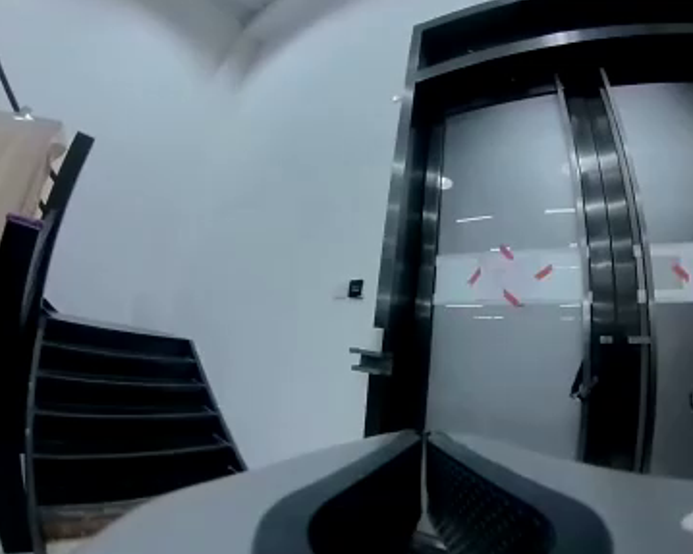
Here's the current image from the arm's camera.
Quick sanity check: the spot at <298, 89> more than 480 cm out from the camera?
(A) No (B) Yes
A
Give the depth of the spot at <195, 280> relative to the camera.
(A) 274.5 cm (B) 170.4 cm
A
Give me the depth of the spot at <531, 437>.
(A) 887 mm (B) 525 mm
A
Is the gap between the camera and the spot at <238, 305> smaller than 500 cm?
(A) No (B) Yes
B
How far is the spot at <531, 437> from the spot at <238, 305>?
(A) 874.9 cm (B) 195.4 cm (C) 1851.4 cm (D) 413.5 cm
B
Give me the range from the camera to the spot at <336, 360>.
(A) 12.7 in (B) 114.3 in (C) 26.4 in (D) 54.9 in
D
